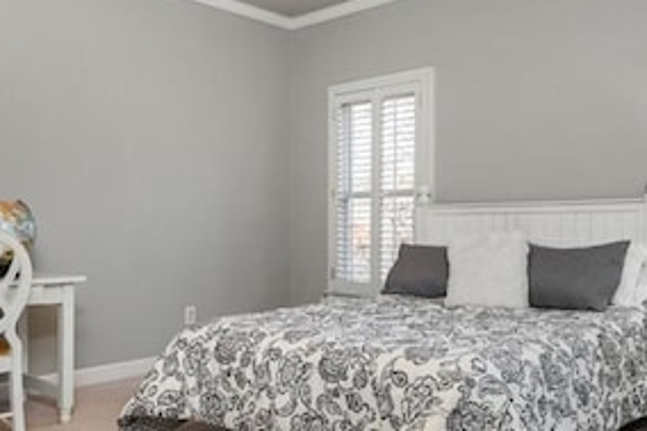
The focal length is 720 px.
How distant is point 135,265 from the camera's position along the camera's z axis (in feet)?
15.3

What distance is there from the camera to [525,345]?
2.62 meters

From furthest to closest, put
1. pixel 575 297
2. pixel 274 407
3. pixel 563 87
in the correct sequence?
1. pixel 563 87
2. pixel 575 297
3. pixel 274 407

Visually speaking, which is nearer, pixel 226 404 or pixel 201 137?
pixel 226 404

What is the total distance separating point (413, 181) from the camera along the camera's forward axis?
195 inches

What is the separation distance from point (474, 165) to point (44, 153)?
2645 mm

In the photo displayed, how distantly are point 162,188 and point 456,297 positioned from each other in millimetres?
2128

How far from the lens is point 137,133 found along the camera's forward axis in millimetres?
4700

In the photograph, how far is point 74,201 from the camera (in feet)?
14.3

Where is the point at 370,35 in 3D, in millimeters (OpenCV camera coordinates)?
(331, -1301, 5207)

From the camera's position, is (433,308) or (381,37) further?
(381,37)

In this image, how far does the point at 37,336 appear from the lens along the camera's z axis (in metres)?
4.19

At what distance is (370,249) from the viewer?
5.21 m

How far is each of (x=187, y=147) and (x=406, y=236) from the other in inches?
64.4

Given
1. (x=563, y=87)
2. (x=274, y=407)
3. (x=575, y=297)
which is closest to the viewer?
(x=274, y=407)

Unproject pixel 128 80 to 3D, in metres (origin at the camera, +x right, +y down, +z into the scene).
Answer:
(-1.27, -0.87, 4.65)

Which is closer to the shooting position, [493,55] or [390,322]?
[390,322]

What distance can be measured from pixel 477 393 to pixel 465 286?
168cm

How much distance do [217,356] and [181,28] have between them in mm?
2759

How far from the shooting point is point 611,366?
3020mm

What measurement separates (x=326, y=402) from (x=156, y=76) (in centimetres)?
294

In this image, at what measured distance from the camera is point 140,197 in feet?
15.5

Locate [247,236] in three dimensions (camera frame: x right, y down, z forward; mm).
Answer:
(-579, 151, 5415)
